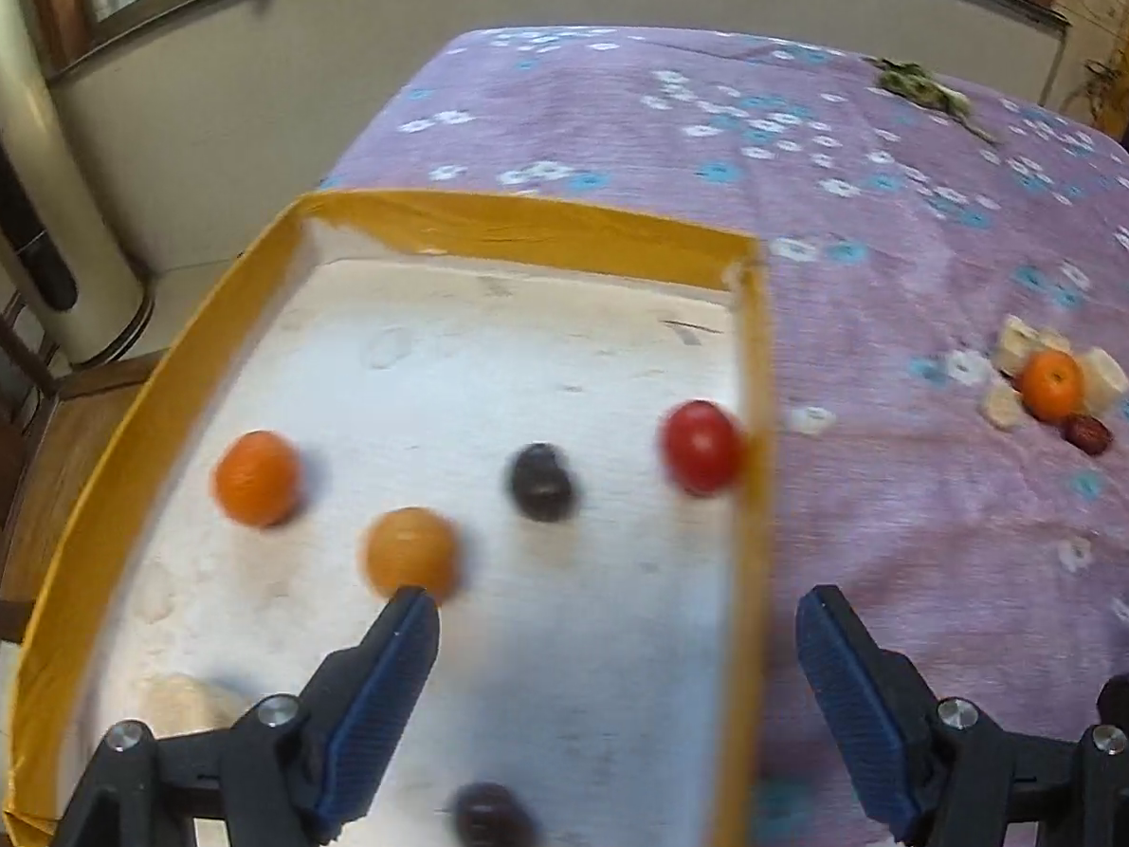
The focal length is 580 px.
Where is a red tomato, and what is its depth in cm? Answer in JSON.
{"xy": [700, 436], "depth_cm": 19.6}
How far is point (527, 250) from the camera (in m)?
0.26
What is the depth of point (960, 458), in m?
0.22
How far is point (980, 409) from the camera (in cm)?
23.4
